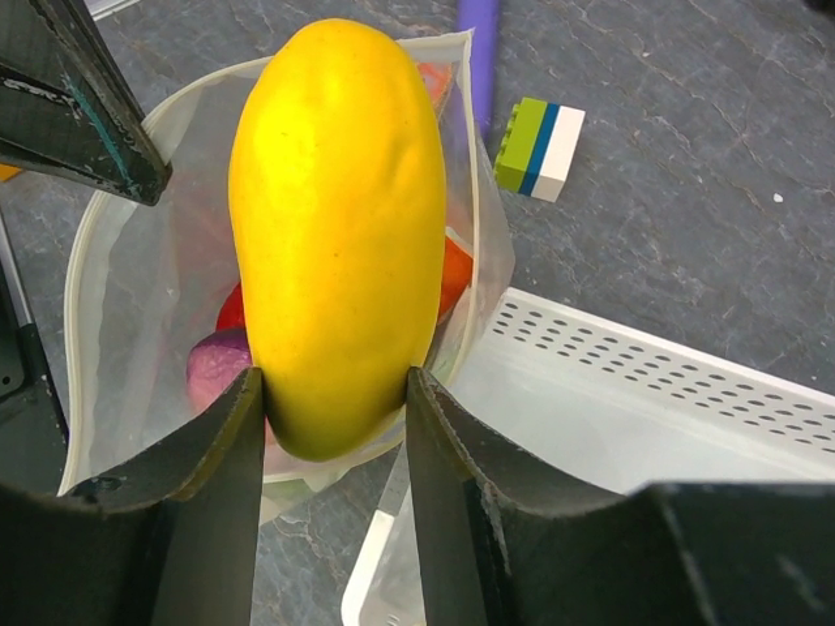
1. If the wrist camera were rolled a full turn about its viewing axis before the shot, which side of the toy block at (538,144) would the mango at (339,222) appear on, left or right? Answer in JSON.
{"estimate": "left"}
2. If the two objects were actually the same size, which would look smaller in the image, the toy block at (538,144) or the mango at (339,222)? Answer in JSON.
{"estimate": "the toy block"}
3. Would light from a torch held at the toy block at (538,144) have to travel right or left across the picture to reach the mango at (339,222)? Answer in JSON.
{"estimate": "left"}
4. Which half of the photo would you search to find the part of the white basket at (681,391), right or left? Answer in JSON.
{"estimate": "right"}
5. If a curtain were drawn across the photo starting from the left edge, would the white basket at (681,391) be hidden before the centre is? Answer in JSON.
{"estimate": "no"}
